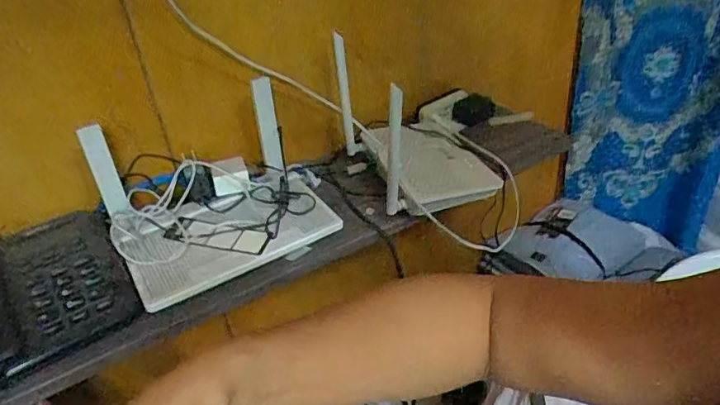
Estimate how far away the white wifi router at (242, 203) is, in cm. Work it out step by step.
Edge pixels: (141, 303), (339, 216)
True size ~ 24.2 cm
Size in the image = sqrt((339 - 141)**2 + (303 - 216)**2) = 216 px
Focal length ~ 520 px
Distance from the camera = focal length * true size / size in the image = 520 * 24.2 / 216 = 58.3 cm
